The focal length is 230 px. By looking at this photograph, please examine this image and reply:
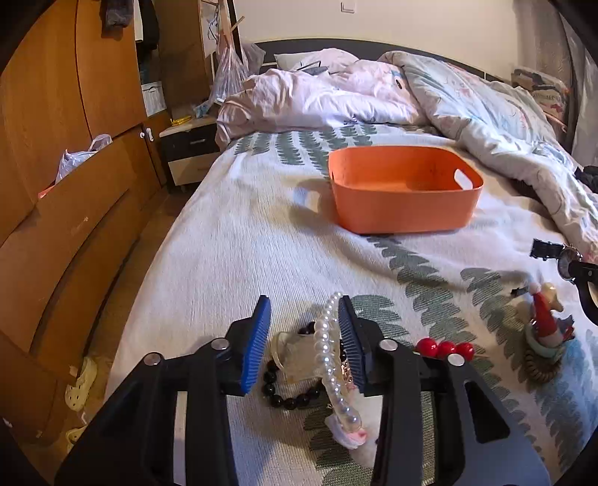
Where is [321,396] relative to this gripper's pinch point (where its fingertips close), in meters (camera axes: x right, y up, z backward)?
(0.015, -0.072, -0.005)

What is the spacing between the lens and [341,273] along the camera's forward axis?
0.742ft

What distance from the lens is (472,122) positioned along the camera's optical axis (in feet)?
1.520

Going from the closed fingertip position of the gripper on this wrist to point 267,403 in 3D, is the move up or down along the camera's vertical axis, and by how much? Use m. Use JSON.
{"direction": "down", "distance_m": 0.076}

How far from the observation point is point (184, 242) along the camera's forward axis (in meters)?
0.282

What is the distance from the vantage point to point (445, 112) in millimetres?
556

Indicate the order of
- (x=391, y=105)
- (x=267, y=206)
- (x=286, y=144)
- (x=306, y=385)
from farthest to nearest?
(x=391, y=105), (x=286, y=144), (x=267, y=206), (x=306, y=385)

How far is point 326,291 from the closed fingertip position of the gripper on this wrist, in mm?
82

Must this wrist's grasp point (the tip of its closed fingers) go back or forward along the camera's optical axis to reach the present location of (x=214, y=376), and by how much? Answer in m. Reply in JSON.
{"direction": "back", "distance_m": 0.072}

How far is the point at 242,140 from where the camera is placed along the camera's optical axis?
0.637 meters

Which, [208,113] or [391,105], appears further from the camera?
[208,113]

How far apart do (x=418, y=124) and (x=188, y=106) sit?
4.521 feet

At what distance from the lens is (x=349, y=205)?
245 mm

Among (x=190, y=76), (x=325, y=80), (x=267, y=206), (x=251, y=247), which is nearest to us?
(x=251, y=247)

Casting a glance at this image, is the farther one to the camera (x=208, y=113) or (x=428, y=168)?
(x=208, y=113)

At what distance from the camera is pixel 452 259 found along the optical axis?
212mm

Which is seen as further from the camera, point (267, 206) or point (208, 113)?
point (208, 113)

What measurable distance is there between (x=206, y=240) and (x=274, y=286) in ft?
0.399

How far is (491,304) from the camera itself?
0.545 ft

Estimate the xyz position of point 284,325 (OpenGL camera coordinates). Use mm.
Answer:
(-13, -66, -180)

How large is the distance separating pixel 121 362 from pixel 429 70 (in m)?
1.224

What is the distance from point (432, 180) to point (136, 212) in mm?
1080

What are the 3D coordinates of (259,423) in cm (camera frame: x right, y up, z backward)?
(-2.8, -12.2, -11.9)

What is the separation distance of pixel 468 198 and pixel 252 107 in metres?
0.651

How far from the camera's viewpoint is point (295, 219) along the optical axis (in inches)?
11.27

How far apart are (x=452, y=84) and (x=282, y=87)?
0.734m

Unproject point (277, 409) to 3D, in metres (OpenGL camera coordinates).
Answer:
(-0.016, -0.114, -0.128)
